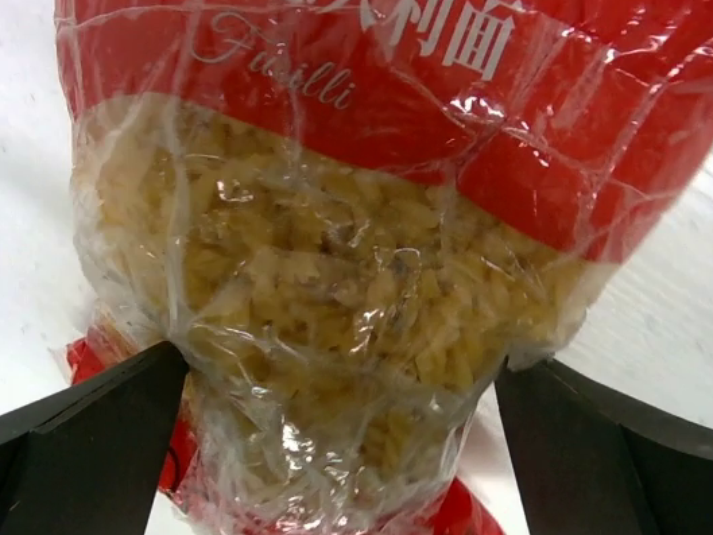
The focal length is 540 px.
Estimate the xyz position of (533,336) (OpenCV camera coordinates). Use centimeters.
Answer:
(3.9, 1.5, 11.7)

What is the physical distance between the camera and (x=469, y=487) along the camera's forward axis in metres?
0.182

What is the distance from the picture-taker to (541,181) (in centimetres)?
10.7

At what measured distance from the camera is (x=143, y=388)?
120mm

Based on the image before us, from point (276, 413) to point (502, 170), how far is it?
7.1 cm

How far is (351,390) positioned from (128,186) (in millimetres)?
67

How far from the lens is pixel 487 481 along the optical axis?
18.1 centimetres

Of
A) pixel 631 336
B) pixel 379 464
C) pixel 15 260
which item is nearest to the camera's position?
pixel 379 464

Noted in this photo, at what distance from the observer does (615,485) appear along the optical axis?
3.08 inches

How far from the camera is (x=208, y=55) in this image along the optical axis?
0.106 metres

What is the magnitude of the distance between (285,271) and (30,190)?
124mm

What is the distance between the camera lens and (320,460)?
0.401ft

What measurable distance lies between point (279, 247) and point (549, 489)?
0.243ft

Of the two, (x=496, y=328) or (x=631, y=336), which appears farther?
(x=631, y=336)

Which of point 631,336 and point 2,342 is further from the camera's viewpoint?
point 2,342

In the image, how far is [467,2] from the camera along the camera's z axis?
99 mm

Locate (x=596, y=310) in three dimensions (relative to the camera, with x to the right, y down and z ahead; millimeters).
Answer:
(72, 13, 158)

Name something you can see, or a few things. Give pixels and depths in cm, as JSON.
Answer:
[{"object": "bag", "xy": [326, 263], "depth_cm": 11.2}]
